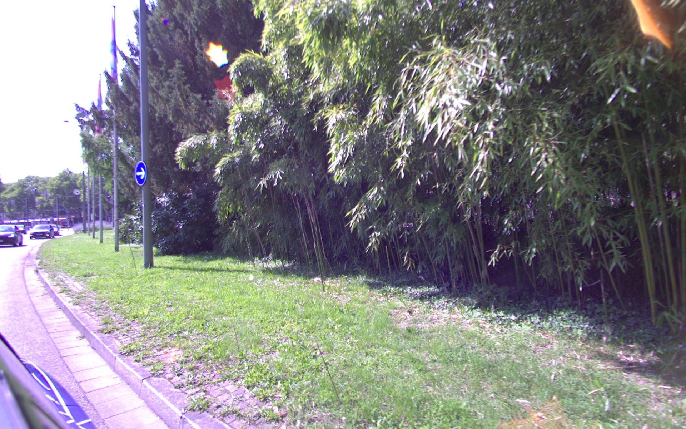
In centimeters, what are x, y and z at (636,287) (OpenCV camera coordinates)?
(381, 92, 454)

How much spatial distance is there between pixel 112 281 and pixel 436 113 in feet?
25.5

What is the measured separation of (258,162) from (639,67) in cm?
687

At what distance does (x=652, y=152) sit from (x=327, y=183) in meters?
4.67

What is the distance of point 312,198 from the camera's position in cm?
705

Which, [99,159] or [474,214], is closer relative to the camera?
[474,214]

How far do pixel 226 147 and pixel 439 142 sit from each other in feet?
18.4

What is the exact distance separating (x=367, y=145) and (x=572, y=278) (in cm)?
336

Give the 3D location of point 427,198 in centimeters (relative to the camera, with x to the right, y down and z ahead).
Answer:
(135, -21, 534)

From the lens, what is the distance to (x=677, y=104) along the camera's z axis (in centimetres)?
289

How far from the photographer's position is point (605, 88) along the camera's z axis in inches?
130

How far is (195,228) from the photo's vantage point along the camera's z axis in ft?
39.5

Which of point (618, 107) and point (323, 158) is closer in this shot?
point (618, 107)

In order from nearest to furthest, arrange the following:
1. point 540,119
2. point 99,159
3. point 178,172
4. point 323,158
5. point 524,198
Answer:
1. point 540,119
2. point 524,198
3. point 323,158
4. point 178,172
5. point 99,159

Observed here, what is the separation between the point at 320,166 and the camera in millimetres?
6810

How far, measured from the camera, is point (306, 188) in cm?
704

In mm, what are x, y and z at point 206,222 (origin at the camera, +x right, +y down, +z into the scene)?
(-4740, 310, 12882)

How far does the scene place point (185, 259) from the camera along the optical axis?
10678mm

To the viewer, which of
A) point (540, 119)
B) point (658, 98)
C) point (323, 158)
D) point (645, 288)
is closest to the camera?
point (540, 119)

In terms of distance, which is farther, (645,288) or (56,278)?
(56,278)

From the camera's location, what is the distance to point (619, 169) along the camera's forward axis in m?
4.79

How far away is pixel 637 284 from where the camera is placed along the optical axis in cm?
459

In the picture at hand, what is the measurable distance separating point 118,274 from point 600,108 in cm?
967
